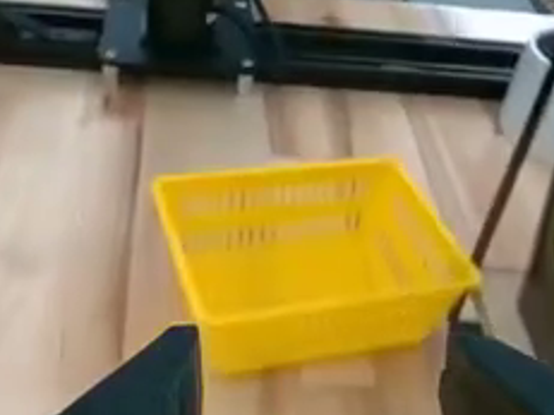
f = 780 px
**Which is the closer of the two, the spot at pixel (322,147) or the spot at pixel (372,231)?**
That's the spot at pixel (372,231).

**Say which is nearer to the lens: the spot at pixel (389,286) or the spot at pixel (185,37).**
The spot at pixel (389,286) is nearer.

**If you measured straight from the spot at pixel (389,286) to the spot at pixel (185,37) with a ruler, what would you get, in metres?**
The distance is about 0.272 m.

